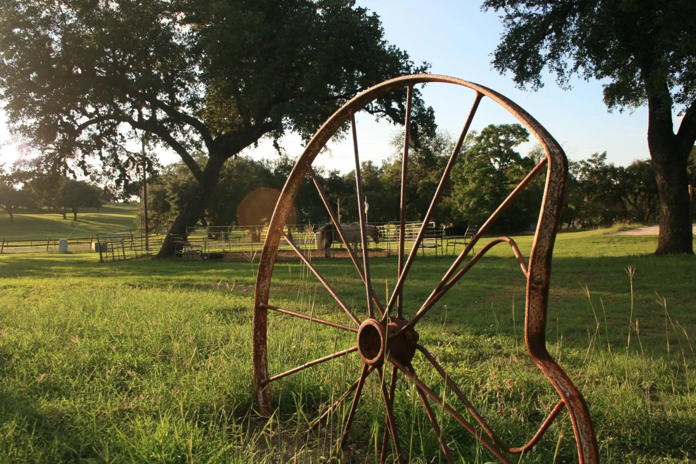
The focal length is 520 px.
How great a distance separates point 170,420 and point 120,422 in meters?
0.31

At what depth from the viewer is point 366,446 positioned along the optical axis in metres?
2.79

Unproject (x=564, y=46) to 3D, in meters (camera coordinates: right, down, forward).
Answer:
(5.49, -4.69, 13.26)

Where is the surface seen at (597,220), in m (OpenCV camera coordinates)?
(18.63, -0.86, 39.03)

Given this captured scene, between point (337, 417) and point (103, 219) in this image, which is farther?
point (103, 219)

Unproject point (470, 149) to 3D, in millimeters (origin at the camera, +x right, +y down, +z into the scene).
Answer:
(9396, -6338, 40094)

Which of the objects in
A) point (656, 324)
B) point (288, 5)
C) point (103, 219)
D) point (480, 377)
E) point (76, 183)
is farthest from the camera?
point (103, 219)

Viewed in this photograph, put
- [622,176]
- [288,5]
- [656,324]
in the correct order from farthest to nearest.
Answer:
[622,176], [288,5], [656,324]

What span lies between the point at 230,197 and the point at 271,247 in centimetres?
3242

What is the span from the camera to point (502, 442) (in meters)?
2.04

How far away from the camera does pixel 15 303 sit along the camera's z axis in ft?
23.3

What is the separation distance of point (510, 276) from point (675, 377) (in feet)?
23.5

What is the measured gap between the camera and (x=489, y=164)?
127ft

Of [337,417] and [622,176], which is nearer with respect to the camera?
[337,417]

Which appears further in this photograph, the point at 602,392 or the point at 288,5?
the point at 288,5

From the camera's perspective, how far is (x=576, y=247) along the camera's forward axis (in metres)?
17.4

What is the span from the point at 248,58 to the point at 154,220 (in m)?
25.3

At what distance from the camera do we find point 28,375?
3.61m

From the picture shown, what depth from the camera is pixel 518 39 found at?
1348 centimetres

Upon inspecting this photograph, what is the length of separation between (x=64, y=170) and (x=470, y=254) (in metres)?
14.0

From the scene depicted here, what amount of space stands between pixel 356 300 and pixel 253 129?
12.3 metres

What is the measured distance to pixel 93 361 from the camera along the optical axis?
3932 millimetres

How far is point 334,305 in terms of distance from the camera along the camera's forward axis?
7258mm
